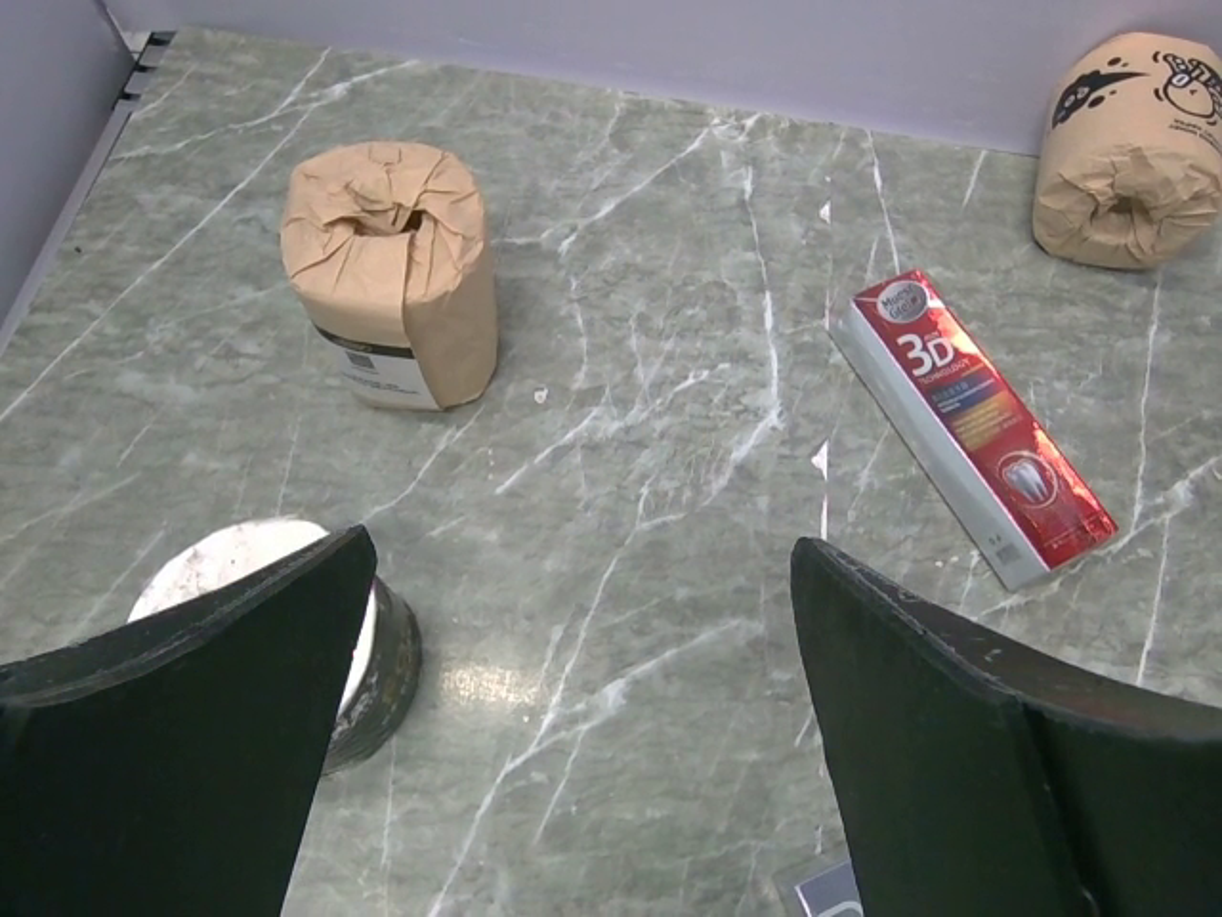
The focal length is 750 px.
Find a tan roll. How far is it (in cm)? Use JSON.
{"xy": [384, 237], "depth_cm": 35.5}
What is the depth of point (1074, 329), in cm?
51.1
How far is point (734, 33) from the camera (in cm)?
52.7
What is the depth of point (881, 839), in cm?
10.1
